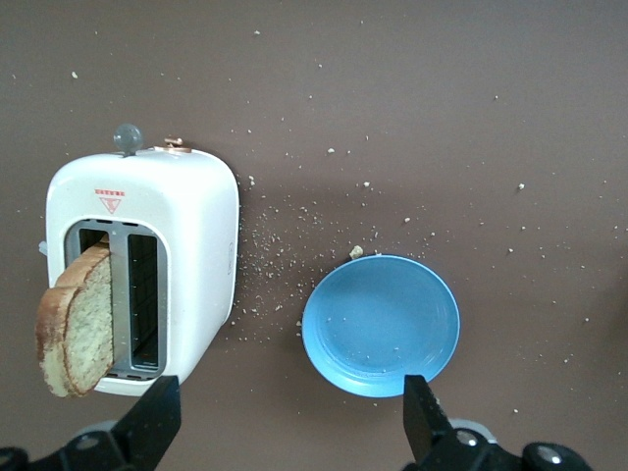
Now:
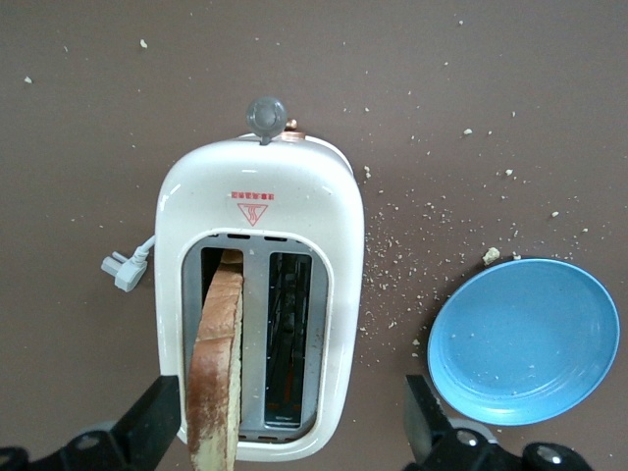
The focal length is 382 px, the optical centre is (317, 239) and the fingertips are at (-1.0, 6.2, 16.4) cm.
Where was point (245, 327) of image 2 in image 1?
[114, 289]
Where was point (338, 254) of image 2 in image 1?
[172, 236]
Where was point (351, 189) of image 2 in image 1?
[189, 191]
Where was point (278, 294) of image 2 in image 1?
[149, 269]
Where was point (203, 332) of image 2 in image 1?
[59, 282]
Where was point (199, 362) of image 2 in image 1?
[48, 299]
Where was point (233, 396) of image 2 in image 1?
[89, 333]
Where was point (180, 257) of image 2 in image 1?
[61, 234]
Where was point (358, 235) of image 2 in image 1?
[196, 224]
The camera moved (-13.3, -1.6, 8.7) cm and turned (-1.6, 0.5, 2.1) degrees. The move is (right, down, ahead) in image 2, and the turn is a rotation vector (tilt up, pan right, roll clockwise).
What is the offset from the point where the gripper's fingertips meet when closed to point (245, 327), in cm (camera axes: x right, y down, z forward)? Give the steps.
In image 1: (114, 289)
Lens distortion: small
Without the rotation = (114, 289) rotated by (1.6, -0.5, -2.1) degrees = (112, 286)
Parallax in x = 112 - 245 = -133 px
Pixels from centre = 112 - 317 = -205 px
Depth = (focal length * move right - pixels from centre * move ahead) / parallax = (382 * (-13.3) - (-205) * 8.7) / (-133) = (-5080.6 - (-1783.5)) / (-133) = -3297.1 / (-133) = 24.8 cm
Right of the camera = (x - centre x) * depth / focal length = (245 - 317) * 24.8 / 382 = -4.7 cm
Down from the camera = (y - centre y) * depth / focal length = (327 - 239) * 24.8 / 382 = 5.7 cm
From the fingertips = (right, down, depth) - fingertips = (-4.7, 5.7, 24.8) - (-1.0, 6.2, 16.4) = (-3.7, -0.5, 8.4) cm
Would the fingertips close on that exact spot? no
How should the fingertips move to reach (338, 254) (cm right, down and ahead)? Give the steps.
In image 1: (172, 236)
Lens distortion: small
Without the rotation = (172, 236) rotated by (1.6, -0.5, -2.1) degrees = (168, 231)
Parallax in x = 168 - 338 = -170 px
Pixels from centre = 168 - 317 = -149 px
Depth = (focal length * move right - pixels from centre * move ahead) / parallax = (382 * (-13.3) - (-149) * 8.7) / (-170) = (-5080.6 - (-1296.3)) / (-170) = -3784.3 / (-170) = 22.3 cm
Right of the camera = (x - centre x) * depth / focal length = (338 - 317) * 22.3 / 382 = 1.2 cm
Down from the camera = (y - centre y) * depth / focal length = (254 - 239) * 22.3 / 382 = 0.9 cm
From the fingertips = (right, down, depth) - fingertips = (1.2, 0.9, 22.3) - (-1.0, 6.2, 16.4) = (2.2, -5.3, 5.9) cm
Would the fingertips close on that exact spot? no
